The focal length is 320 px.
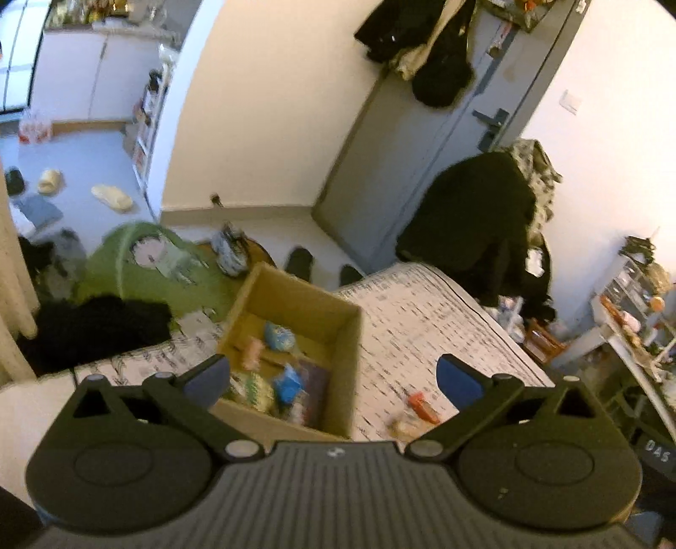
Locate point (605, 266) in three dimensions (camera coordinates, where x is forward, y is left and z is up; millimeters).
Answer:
(826, -981, 56)

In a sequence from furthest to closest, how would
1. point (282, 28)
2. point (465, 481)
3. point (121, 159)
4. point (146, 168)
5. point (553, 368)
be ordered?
1. point (121, 159)
2. point (146, 168)
3. point (282, 28)
4. point (553, 368)
5. point (465, 481)

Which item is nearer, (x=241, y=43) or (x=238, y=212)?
(x=241, y=43)

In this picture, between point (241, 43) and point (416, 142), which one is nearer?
point (241, 43)

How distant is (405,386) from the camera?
1.529 ft

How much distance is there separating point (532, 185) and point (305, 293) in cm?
75.3

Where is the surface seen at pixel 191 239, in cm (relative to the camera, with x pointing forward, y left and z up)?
(116.8, 57.9, 16.9)

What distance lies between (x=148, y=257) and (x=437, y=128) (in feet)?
4.19

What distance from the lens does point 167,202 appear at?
3.696ft

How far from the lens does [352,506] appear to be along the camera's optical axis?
0.144ft

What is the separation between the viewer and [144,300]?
0.86 metres

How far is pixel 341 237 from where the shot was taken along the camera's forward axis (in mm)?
1662

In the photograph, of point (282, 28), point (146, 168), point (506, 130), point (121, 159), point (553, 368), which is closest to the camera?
point (553, 368)

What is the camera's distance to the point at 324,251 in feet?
5.08

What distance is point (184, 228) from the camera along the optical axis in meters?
1.20

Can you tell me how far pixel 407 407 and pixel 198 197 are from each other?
1173 millimetres

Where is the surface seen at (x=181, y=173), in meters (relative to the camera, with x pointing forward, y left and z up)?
(1.079, 0.600, 0.423)

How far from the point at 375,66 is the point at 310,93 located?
38.4 centimetres

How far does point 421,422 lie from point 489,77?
131.0 cm

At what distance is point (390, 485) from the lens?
4.9 centimetres

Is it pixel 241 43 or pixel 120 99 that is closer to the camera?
pixel 241 43

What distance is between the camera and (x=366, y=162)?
148.8cm

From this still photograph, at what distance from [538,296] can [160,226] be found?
54.92 inches
